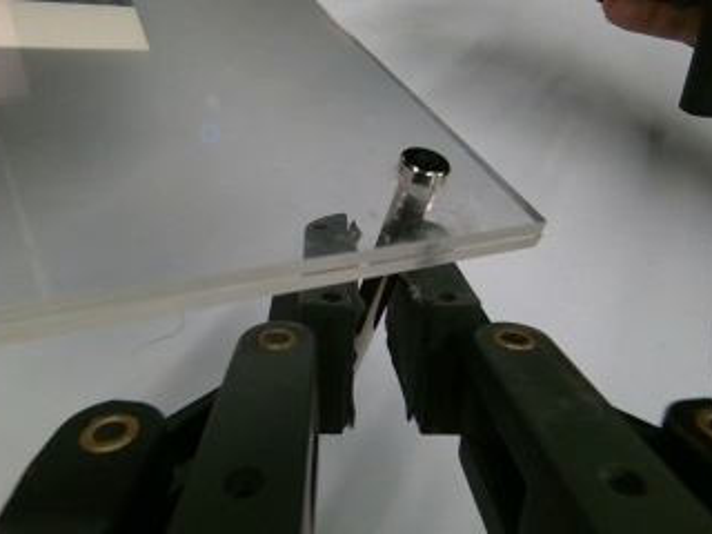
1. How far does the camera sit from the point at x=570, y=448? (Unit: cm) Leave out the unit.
5.4
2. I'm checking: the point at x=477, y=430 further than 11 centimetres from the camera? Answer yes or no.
no
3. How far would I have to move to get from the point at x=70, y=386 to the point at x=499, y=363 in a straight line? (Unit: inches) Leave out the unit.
3.7
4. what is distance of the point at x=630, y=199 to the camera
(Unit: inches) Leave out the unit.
8.6
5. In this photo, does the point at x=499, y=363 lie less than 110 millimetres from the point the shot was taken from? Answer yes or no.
yes
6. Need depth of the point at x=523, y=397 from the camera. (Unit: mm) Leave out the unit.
62
